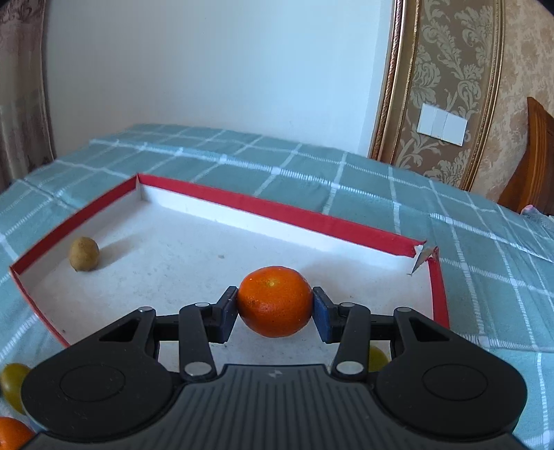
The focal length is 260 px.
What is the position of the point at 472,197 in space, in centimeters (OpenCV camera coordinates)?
(40.1, -6.8, 41.3)

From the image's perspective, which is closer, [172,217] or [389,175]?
[172,217]

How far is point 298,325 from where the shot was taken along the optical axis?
0.122 meters

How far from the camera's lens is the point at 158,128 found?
1.838 ft

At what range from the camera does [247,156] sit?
0.424 meters

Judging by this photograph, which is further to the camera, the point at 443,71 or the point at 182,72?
the point at 182,72

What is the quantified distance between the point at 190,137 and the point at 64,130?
0.754 m

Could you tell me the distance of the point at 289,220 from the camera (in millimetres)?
237

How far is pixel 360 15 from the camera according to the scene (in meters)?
0.519

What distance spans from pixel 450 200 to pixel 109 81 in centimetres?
103.0

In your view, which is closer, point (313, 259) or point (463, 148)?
point (313, 259)

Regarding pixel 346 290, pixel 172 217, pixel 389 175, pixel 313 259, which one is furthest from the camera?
pixel 389 175

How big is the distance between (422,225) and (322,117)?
1.745ft

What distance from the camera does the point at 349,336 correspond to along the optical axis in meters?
0.071

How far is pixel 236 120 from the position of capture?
0.738 metres

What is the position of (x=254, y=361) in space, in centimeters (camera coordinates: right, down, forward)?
(-1.3, 8.2, 14.8)

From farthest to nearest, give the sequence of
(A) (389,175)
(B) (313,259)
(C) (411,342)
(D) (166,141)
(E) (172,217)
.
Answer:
(D) (166,141)
(A) (389,175)
(E) (172,217)
(B) (313,259)
(C) (411,342)

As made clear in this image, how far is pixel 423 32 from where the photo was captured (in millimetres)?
454

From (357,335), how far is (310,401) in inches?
1.23

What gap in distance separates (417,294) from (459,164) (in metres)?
0.713

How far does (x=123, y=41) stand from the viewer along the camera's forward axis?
571mm

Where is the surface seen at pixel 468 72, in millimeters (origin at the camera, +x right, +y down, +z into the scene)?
(569, -465, 492)

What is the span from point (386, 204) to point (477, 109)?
61.9cm
